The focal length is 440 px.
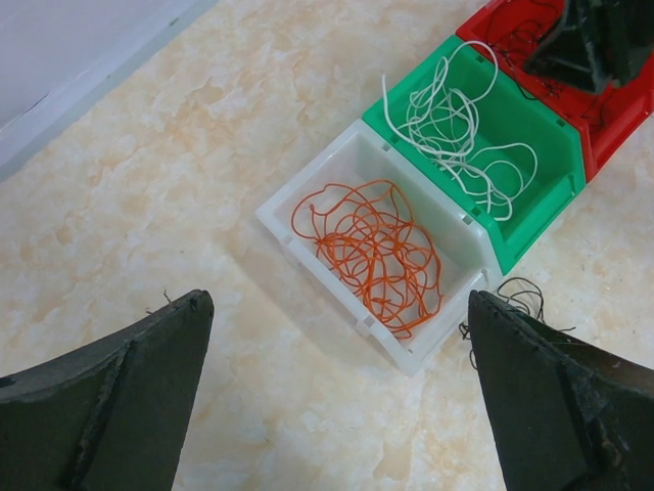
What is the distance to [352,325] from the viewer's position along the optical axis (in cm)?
40.4

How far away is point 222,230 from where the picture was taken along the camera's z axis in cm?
43.1

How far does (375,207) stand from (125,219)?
0.803ft

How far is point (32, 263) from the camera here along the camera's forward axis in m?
0.427

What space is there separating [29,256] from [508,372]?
0.461 meters

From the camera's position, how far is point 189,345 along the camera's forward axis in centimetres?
12.9

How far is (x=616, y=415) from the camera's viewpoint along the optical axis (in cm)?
6.7

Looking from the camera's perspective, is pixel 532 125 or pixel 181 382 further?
pixel 532 125

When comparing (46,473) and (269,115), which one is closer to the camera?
(46,473)

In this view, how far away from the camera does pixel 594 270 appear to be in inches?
16.20

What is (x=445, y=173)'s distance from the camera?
367 millimetres

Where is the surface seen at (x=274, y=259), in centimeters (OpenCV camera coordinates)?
(-5.0, 1.3, 42.2)

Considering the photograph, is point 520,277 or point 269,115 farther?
point 269,115

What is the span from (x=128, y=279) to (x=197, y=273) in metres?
0.066

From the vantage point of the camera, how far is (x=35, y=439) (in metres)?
0.065

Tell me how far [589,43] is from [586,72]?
31 millimetres

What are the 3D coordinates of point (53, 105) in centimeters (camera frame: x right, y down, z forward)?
(-28.8, -14.7, 46.9)
